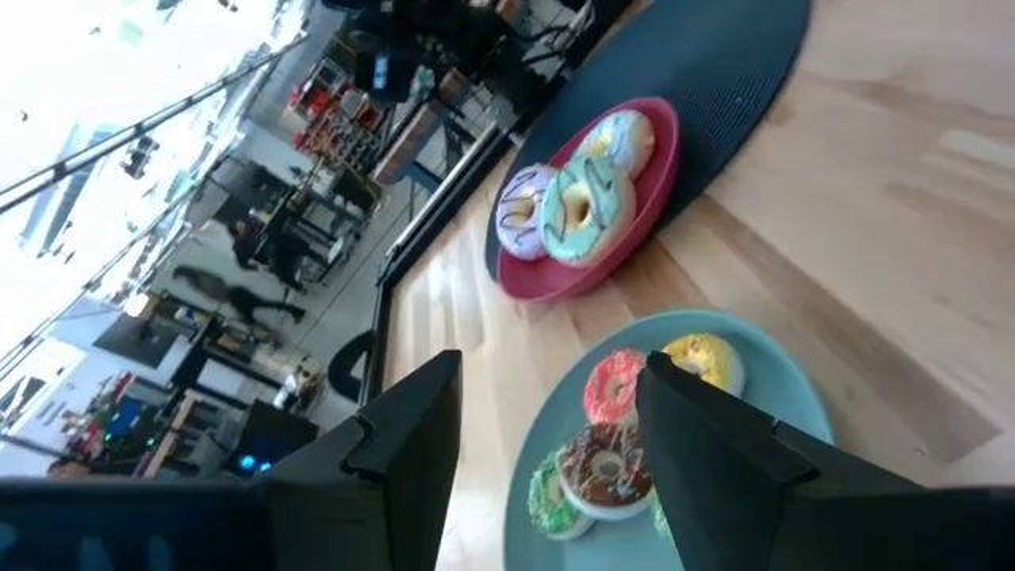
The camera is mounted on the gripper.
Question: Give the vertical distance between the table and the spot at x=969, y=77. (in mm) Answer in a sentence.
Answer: Measured up from the table, the spot at x=969, y=77 is at 0 millimeters.

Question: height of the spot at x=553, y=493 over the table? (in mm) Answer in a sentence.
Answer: Relative to the table, the height of the spot at x=553, y=493 is 19 millimeters.

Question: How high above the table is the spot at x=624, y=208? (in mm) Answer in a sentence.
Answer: The spot at x=624, y=208 is 29 millimeters above the table.

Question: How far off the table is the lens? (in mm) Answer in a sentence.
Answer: The lens's height over the table is 218 millimeters.

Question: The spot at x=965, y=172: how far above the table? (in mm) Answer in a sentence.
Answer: The spot at x=965, y=172 is 0 millimeters above the table.

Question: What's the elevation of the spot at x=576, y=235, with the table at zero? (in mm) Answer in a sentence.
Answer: The spot at x=576, y=235 is 36 millimeters above the table.

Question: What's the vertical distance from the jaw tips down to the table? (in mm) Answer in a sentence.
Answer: The tool tip's height over the table is 152 millimeters.

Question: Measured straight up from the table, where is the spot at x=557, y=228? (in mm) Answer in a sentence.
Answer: The spot at x=557, y=228 is 40 millimeters above the table.

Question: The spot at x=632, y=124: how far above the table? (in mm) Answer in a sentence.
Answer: The spot at x=632, y=124 is 33 millimeters above the table.

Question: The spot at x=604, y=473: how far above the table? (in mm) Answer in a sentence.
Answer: Relative to the table, the height of the spot at x=604, y=473 is 30 millimeters.

